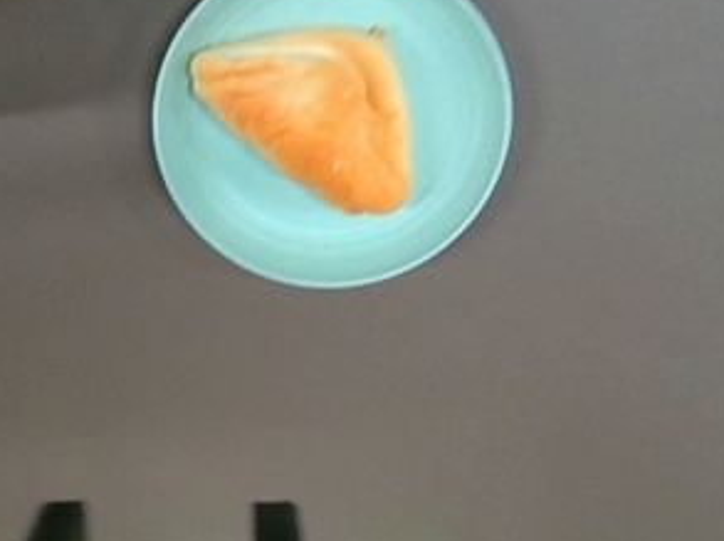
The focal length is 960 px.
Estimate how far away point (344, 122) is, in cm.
51.1
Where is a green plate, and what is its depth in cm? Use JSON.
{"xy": [260, 218], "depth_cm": 56.9}
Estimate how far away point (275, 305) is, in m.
0.599
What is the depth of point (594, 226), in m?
0.567
